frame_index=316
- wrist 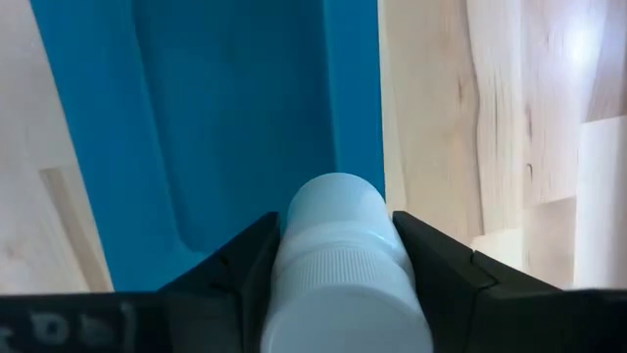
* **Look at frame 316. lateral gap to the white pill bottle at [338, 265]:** 0.5 cm to the left
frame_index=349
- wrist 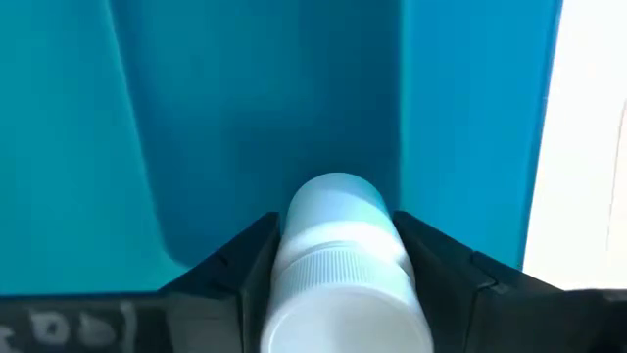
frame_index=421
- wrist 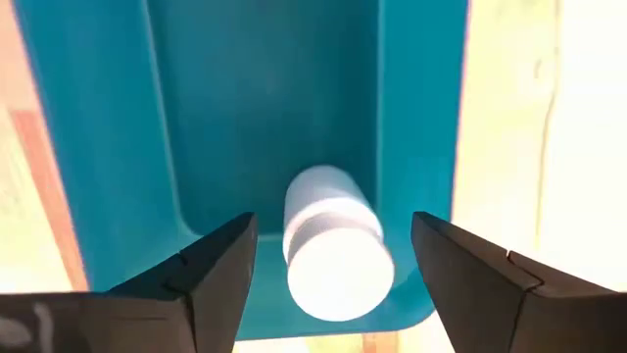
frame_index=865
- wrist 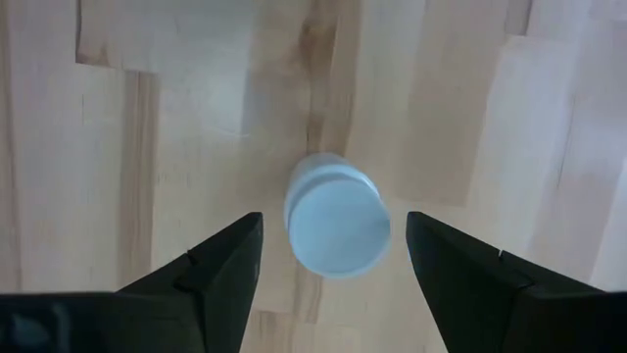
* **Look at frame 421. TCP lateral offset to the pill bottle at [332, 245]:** 0.4 cm to the left
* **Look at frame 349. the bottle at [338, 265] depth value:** 6.6 cm
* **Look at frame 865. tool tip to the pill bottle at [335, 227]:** 0.3 cm
